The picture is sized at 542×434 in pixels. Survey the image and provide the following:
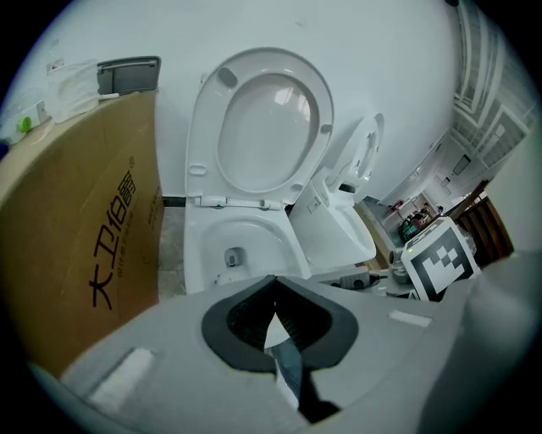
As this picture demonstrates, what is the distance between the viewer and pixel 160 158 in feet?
1.45

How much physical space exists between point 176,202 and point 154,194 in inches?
8.02

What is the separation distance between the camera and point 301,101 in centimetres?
22.9

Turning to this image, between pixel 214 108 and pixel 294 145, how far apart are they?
0.21m

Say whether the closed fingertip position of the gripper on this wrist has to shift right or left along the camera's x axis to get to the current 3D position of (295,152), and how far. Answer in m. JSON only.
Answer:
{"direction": "right", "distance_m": 0.056}

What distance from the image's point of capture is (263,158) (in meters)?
0.32

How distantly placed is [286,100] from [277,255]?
18.34 inches

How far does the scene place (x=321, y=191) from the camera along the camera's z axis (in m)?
0.73

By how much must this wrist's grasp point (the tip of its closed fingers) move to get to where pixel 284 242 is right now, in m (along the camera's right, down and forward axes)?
(0.035, 0.044, 0.333)

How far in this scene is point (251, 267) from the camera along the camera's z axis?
48.9 cm

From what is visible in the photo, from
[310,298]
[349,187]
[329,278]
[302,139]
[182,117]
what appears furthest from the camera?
[349,187]

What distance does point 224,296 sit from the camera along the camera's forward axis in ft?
0.23

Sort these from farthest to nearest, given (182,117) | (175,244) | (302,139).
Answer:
1. (175,244)
2. (182,117)
3. (302,139)

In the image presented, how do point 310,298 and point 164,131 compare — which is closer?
point 310,298

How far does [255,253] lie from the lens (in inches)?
19.83

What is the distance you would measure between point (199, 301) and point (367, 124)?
0.87 metres

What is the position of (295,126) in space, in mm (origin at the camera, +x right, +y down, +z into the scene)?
(55, -219, 276)

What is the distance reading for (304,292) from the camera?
0.249ft

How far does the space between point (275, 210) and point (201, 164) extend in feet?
0.99

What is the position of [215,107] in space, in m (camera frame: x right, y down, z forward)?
(-0.104, -0.197, 0.180)

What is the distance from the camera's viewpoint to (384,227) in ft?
4.64

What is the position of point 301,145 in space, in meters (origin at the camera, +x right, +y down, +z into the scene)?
(0.080, -0.192, 0.321)

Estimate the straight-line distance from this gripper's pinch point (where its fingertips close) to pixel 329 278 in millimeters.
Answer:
90

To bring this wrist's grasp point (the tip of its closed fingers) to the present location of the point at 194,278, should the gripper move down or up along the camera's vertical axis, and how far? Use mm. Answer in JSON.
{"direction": "down", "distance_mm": 85}

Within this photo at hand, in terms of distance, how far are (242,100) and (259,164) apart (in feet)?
0.52

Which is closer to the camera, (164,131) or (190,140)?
(190,140)

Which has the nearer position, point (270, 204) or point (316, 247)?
point (270, 204)
